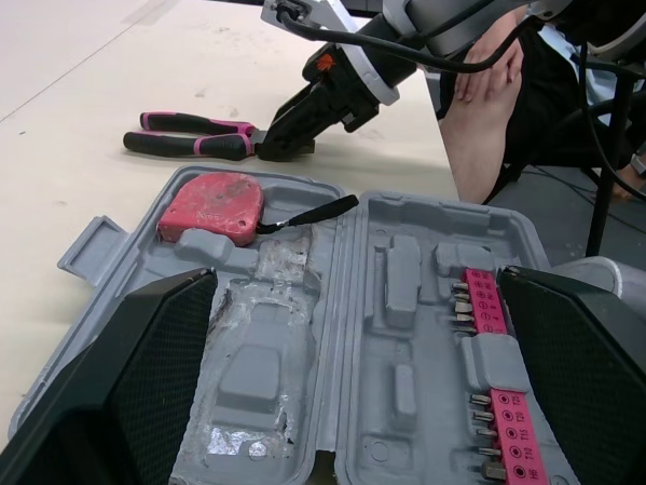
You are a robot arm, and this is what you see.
What's the depth of the point at 330,161 in this frame? Answer in mm. Just the number. -> 359
Compare the depth of the point at 502,439 and the point at 172,245. Which is farther? -> point at 172,245
What's the depth to the point at 307,137? Answer in mm. Just the number. -> 337
what is distance of the point at 40,278 to the camera
Answer in mm. Just the number. -> 246
Could you check if the point at 252,175 is closer to the camera than 100 mm? -> No
how far is it the point at 307,137 to the point at 537,388
Answer in mm. Just the number. -> 282
